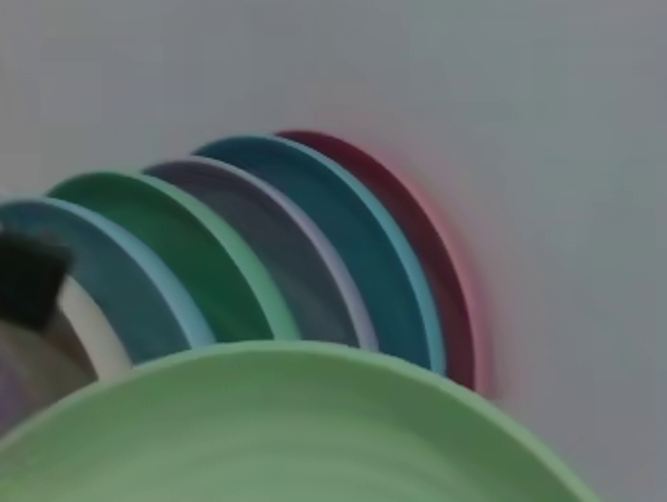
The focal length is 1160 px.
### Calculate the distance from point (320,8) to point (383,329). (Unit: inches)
6.3 in.

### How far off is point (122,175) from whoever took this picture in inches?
18.7 in.

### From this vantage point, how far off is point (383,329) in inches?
18.6 in.

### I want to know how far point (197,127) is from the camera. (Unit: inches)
23.5 in.

